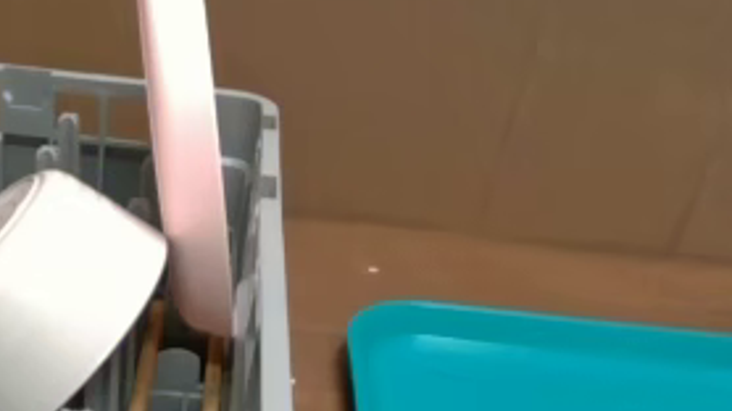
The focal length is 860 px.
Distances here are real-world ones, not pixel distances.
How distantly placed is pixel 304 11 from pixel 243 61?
0.051 meters

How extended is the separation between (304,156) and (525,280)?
171 millimetres

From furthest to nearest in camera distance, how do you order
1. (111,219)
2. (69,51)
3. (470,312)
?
(69,51) > (470,312) > (111,219)

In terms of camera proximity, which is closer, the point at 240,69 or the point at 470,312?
the point at 470,312

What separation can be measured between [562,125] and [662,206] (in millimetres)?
99

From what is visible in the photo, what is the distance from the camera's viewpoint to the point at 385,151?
61.9 centimetres

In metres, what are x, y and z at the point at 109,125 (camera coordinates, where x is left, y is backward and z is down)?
(0.157, -0.513, -0.050)

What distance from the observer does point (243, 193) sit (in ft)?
1.680

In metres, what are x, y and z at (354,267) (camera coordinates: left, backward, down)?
(0.009, -0.561, 0.040)

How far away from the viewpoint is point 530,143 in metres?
0.628

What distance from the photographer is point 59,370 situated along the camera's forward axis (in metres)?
0.248

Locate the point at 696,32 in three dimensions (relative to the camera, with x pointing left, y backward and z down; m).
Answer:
(-0.206, -0.611, -0.107)

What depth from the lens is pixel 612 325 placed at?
0.512 meters

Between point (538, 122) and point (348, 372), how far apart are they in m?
0.258

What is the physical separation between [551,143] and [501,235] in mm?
74

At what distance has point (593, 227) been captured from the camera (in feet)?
2.158

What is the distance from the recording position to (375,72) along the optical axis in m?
0.597

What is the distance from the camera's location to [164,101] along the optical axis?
0.962ft

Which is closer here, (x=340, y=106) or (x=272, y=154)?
(x=272, y=154)

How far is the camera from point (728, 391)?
19.51 inches

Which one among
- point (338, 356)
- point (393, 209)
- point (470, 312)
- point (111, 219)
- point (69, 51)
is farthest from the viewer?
point (393, 209)

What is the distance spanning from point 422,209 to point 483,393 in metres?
0.215

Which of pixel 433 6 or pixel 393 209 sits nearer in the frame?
pixel 433 6
